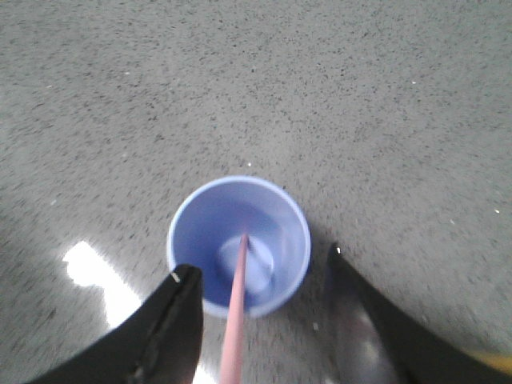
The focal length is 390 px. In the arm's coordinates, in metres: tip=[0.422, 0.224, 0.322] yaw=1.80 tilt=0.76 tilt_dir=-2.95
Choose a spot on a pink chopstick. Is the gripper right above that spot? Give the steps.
Pink chopstick: at (232, 351)
Going straight down, the gripper lands at: (257, 316)
Offset right in the image: about -0.012 m
Offset up in the image: about -0.017 m
Image right, in the arm's axes = (cos(yaw), sin(yaw)) = (cos(1.80), sin(1.80)) = (-0.227, 0.974)
Image up, in the arm's axes = (-sin(yaw), cos(yaw)) = (-0.974, -0.227)
Move = offset right * image right + offset up * image up = -0.012 * (-0.227, 0.974) + (-0.017) * (-0.974, -0.227) = (0.019, -0.008) m
Goal = tip + move = (0.422, 0.224) + (0.019, -0.008) = (0.441, 0.216) m
Length of the move = sqrt(0.019^2 + (-0.008)^2) = 0.021 m
Lined up (within 0.02 m)? 0.021 >= 0.02, so no
